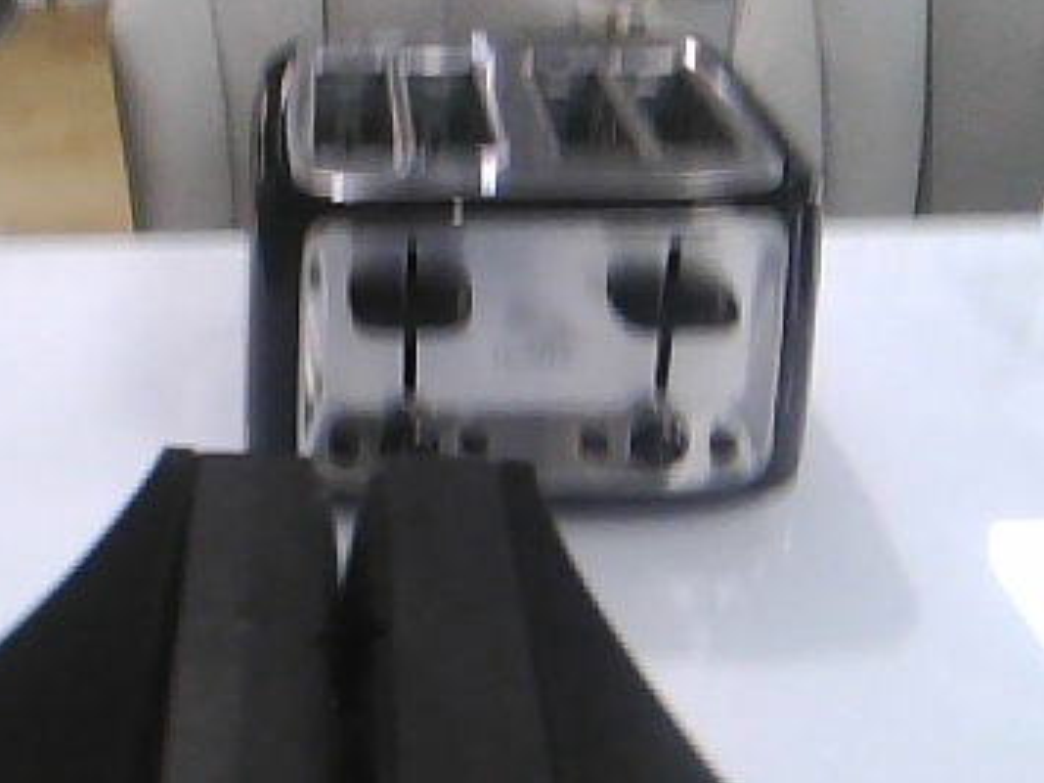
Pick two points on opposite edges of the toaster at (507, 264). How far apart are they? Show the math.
Actual span ≈ 24.9 cm
Edge pixels: (254, 260), (814, 269)
Span in the image = √((814 - 254)² + (269 - 260)²) = 560 px
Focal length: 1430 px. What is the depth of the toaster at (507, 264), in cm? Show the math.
Depth = focal length × actual span / span in the image = 1430 × 24.9 / 560 = 63.6 cm
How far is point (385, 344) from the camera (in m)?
0.648
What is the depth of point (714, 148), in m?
0.673
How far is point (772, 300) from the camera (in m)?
0.644
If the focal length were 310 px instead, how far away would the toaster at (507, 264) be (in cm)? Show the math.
Depth = focal length × actual span / span in the image = 310 × 24.9 / 560 = 13.8 cm
